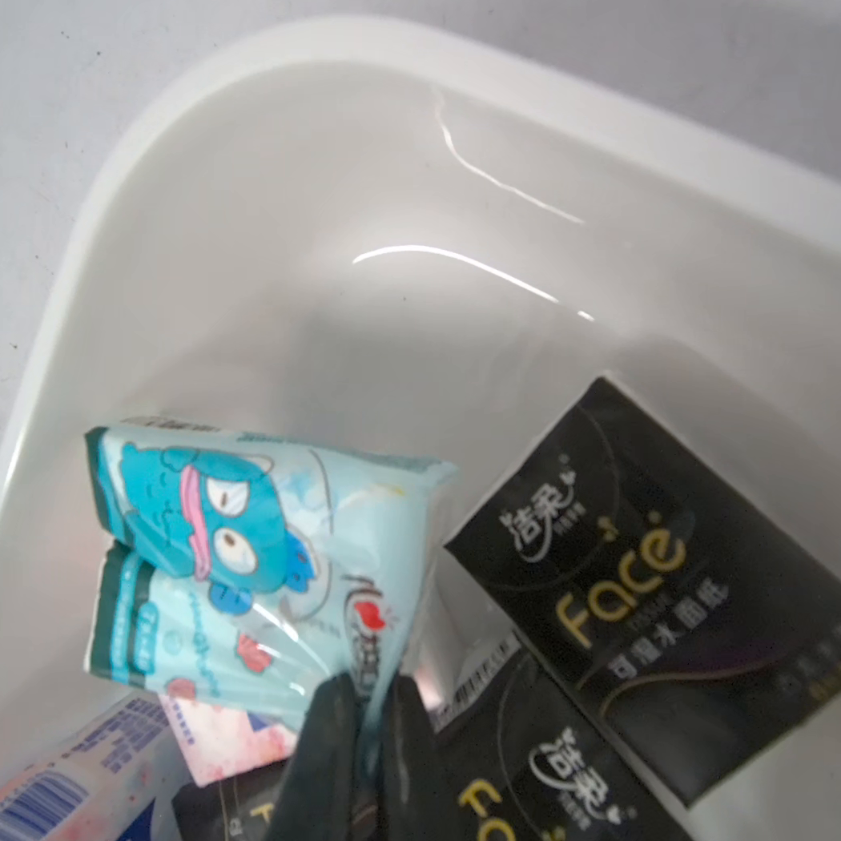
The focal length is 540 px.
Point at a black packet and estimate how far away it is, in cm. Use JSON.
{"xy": [689, 623], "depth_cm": 9.4}
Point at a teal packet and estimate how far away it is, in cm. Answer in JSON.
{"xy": [262, 579], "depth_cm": 8.8}
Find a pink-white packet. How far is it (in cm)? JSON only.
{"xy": [80, 819], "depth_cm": 12.5}
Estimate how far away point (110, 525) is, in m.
0.10
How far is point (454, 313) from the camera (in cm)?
12.2
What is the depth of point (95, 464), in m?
0.10
